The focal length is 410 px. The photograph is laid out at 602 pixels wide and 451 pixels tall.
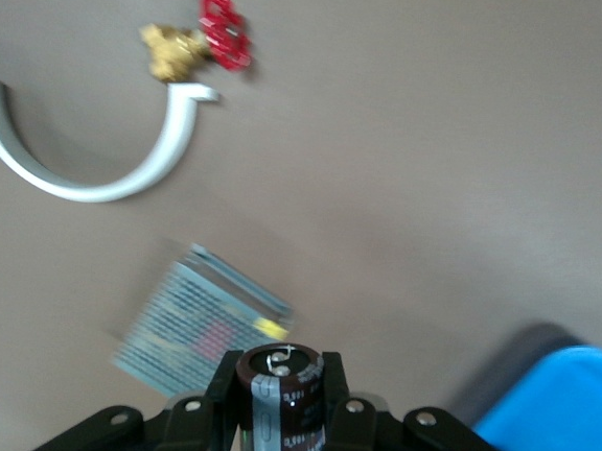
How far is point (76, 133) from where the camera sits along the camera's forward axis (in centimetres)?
33.5

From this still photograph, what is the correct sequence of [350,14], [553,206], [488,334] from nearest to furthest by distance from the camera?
1. [350,14]
2. [553,206]
3. [488,334]

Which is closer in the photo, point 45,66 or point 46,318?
point 45,66

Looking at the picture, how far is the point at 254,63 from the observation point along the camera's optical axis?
318mm

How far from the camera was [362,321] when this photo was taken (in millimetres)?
358

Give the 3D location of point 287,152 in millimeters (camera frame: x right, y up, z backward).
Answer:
(-11, 59, -331)

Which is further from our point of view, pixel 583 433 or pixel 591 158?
pixel 583 433

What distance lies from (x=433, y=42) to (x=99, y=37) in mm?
258

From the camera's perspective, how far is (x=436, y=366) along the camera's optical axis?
14.30 inches

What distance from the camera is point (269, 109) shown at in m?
0.325

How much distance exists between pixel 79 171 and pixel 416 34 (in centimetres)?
29.3

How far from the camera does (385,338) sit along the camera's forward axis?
14.19 inches

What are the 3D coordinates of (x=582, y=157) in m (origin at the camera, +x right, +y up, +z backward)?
(0.228, 0.055, -0.323)

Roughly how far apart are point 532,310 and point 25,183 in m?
0.451

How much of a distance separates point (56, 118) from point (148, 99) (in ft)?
0.258

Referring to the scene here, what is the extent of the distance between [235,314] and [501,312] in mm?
230

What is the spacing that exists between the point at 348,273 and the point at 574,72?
0.777ft

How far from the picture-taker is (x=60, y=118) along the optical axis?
333mm

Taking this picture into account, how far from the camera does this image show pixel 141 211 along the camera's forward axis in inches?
13.62

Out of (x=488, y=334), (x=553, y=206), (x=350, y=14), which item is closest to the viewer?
(x=350, y=14)

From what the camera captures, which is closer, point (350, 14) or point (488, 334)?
point (350, 14)

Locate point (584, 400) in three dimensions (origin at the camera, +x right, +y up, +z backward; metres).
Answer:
(0.259, -0.160, -0.359)

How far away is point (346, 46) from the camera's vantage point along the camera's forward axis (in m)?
0.313
